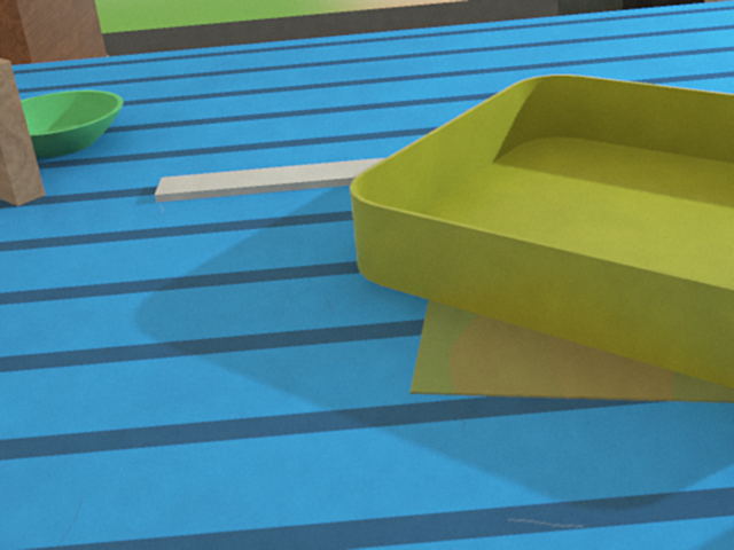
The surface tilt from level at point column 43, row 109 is 47 degrees.
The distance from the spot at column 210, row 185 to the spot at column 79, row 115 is 17.3 centimetres.
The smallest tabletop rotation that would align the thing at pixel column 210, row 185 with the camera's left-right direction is 2 degrees.
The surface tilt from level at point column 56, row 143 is 44 degrees.
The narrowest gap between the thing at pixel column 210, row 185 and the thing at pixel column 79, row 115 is 7.7 centimetres.
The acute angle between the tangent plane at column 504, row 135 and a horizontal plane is 90 degrees.
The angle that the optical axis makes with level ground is 28 degrees.
